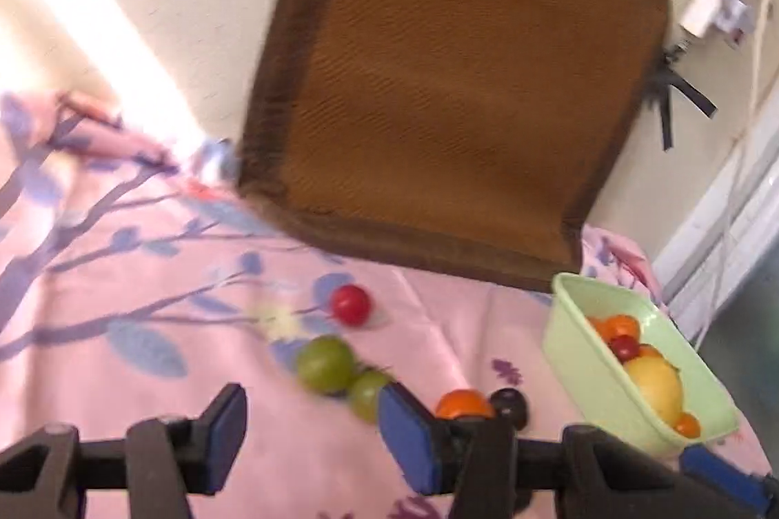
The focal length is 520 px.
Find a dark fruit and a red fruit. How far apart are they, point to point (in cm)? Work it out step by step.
Dark fruit: at (511, 402), depth ~ 27.5 cm
Red fruit: at (350, 303), depth ~ 29.9 cm
Gap across the image ~ 10.9 cm
Depth gap = 29.9 - 27.5 = 2.4 cm
Total distance = sqrt(gap across the image**2 + depth gap**2) = sqrt(10.9**2 + 2.4**2) = 11.2 cm
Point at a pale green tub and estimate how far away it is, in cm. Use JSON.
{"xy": [571, 333], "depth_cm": 34.1}
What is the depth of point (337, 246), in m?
0.377
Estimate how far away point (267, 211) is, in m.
0.377
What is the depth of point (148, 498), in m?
0.071
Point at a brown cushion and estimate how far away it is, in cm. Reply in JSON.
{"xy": [453, 78], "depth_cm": 39.5}
